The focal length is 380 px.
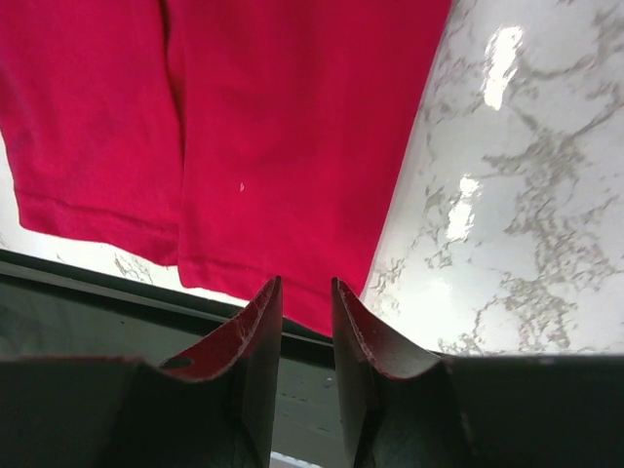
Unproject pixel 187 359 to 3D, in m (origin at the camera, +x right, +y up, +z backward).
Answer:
(-0.024, -0.025, -0.075)

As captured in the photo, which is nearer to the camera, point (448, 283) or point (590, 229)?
point (590, 229)

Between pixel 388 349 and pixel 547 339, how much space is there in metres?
0.147

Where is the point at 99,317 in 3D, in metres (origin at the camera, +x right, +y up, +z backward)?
(-0.160, -0.063, -0.288)

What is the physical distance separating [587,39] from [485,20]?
0.032 m

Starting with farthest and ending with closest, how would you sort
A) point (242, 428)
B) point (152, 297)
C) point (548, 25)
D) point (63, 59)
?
1. point (152, 297)
2. point (63, 59)
3. point (548, 25)
4. point (242, 428)

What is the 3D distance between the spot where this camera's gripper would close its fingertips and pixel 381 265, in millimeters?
56

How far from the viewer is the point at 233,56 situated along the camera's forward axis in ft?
0.504

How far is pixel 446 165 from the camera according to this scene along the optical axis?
0.511 feet

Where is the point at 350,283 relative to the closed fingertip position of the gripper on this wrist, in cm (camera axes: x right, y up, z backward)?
(2.3, -0.4, -4.7)

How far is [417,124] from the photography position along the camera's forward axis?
15.1 centimetres

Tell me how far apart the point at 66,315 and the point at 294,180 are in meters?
0.242

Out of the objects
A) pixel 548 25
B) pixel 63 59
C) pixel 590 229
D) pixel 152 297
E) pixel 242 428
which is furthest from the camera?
pixel 152 297

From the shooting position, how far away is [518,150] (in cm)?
14.5

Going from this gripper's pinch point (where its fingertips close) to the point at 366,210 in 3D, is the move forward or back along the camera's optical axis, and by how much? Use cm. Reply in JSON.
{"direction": "forward", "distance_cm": 2.4}

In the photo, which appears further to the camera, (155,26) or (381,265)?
(381,265)

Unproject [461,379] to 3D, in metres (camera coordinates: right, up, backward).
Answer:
(0.013, -0.013, -0.033)

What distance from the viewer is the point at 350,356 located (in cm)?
8.5

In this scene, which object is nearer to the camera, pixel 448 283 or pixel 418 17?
pixel 418 17

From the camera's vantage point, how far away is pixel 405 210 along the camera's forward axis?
172 millimetres

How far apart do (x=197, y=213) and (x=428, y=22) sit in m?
0.136

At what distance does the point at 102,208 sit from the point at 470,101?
198mm

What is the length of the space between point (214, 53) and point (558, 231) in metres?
0.160

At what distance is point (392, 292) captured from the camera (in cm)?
19.7

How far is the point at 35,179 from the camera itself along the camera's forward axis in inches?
8.77

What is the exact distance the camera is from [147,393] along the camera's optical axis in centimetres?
3.8

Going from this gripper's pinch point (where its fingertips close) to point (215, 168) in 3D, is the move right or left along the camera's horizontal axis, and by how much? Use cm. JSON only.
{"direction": "left", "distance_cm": 4.3}
